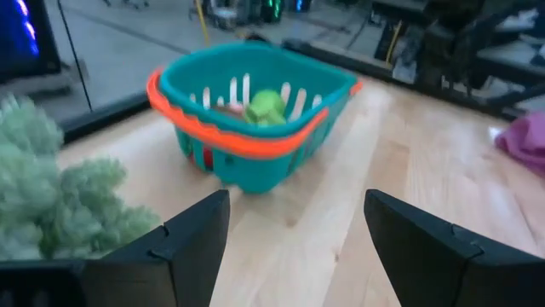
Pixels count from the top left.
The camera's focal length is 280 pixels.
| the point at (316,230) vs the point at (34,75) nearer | the point at (316,230) |
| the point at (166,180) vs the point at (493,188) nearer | the point at (166,180) |
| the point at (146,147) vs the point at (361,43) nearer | the point at (146,147) |
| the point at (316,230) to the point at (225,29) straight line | 144in |
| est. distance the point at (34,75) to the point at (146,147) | 78in |
